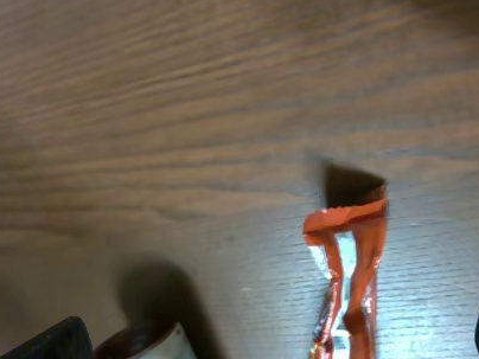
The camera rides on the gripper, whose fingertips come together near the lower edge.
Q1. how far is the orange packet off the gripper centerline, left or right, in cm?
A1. 3.7 centimeters to the right.

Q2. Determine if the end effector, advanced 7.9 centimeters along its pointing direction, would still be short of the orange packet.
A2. Yes.

